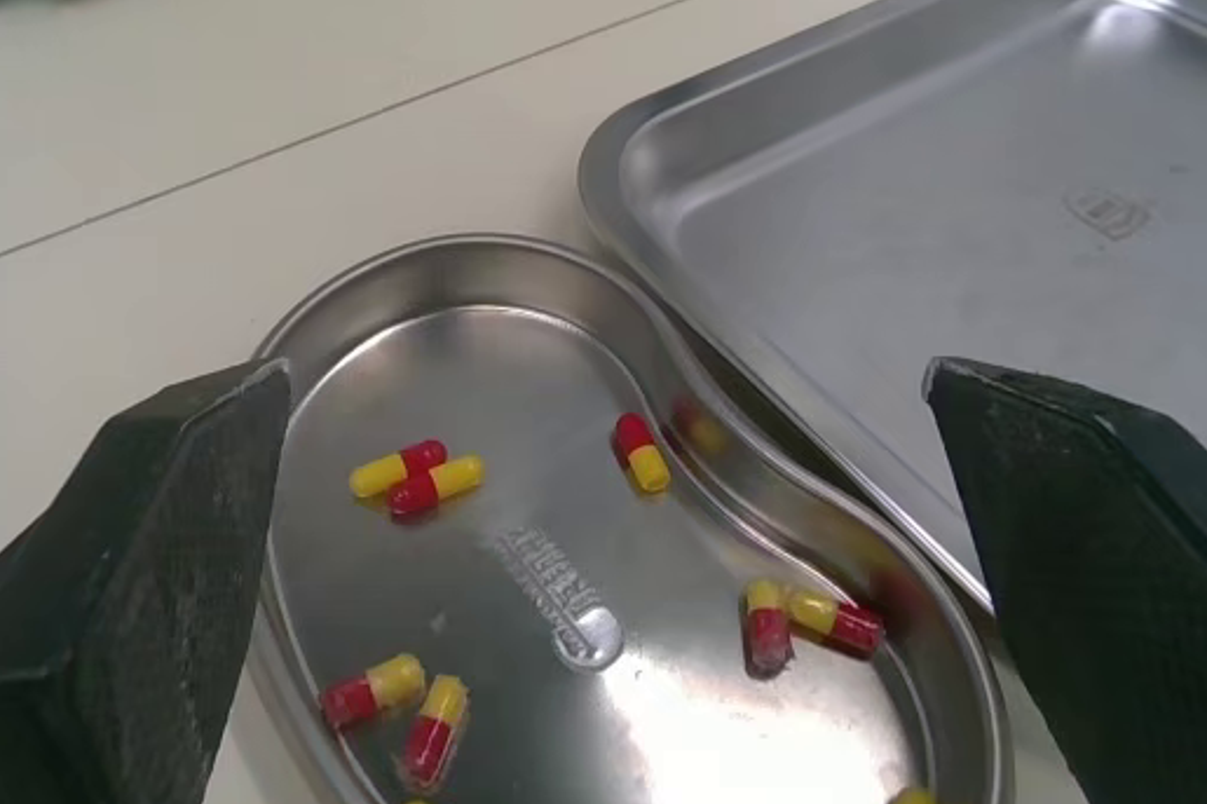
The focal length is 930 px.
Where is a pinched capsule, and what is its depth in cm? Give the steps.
Pixel: (383, 474)
Opposite edges: (351, 489), (442, 445)
Apparent size = sqrt((442 - 351)^2 + (489 - 445)^2) = 101 px
Actual size ≈ 2.2 cm
Depth = focal length * actual size / apparent size = 930 * 2.2 / 101 = 20.3 cm
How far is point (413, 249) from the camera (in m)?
0.232
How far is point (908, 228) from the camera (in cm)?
27.8
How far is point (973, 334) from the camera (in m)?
0.250
